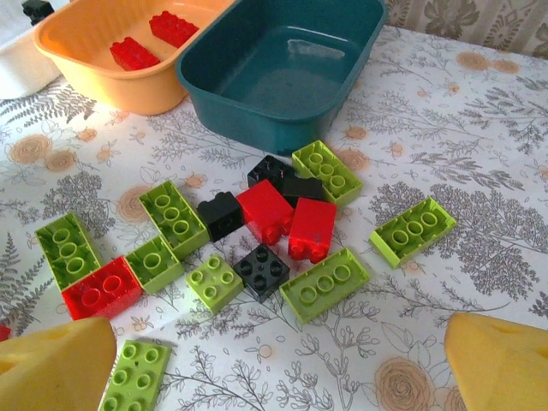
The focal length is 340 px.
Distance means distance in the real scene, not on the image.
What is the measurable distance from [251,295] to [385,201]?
0.489 feet

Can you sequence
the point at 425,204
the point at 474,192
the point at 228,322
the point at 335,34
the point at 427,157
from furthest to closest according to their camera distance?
the point at 335,34 > the point at 427,157 > the point at 474,192 > the point at 425,204 > the point at 228,322

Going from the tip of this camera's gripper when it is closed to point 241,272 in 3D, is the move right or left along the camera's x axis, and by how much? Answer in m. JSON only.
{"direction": "left", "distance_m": 0.027}

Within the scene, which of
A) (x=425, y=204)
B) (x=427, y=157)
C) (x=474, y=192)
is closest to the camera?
(x=425, y=204)

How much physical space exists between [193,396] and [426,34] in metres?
0.508

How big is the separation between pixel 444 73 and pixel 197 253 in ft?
1.208

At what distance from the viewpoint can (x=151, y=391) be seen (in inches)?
8.50

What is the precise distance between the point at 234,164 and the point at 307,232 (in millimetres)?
118

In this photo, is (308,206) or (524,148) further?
(524,148)

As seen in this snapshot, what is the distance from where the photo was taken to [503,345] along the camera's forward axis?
0.236 feet

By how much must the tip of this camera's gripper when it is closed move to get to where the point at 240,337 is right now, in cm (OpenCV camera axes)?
(-2.8, 6.1, 15.0)

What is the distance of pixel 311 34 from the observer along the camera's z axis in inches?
17.48

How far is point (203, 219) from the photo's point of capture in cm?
26.3

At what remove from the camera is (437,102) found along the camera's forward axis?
383 millimetres

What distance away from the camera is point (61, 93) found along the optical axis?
1.287ft

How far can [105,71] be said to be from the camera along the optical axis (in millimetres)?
309

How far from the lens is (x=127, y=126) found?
36.3 cm

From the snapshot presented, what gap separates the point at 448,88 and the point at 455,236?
0.672 ft

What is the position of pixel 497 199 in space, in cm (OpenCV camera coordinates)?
(20.6, -0.6, 31.0)

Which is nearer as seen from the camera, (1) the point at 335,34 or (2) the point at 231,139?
(2) the point at 231,139

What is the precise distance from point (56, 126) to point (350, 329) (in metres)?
0.364

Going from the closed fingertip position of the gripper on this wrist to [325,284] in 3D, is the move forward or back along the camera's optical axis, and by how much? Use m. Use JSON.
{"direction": "forward", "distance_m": 0.164}

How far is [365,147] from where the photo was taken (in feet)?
1.131

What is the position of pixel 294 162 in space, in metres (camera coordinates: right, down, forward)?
(0.017, -0.040, 0.312)

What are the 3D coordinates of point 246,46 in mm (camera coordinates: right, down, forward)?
(-38, -198, 415)

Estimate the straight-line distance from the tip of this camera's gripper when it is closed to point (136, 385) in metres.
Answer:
0.174

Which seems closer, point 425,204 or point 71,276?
point 71,276
